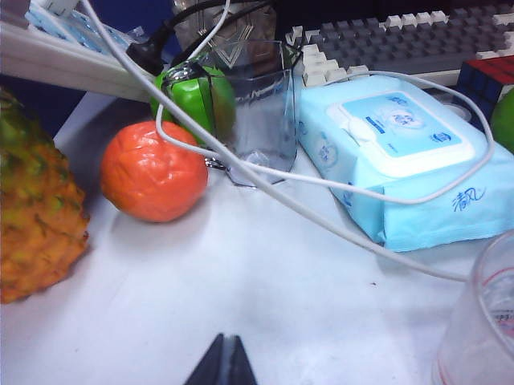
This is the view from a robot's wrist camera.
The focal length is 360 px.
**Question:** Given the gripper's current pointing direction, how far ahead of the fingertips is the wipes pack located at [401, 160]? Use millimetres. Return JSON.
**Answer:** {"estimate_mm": 178}

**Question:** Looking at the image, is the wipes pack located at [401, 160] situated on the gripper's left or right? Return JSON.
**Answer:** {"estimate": "right"}

